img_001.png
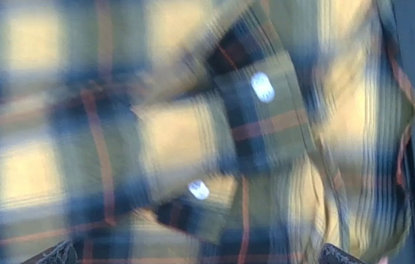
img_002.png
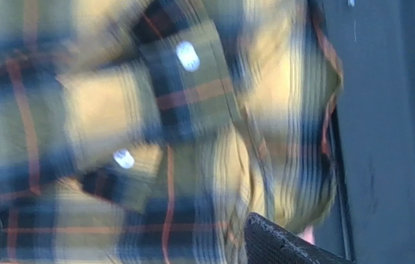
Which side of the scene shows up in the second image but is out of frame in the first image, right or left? right
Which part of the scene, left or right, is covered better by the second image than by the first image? right
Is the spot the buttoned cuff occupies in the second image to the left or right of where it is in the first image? left
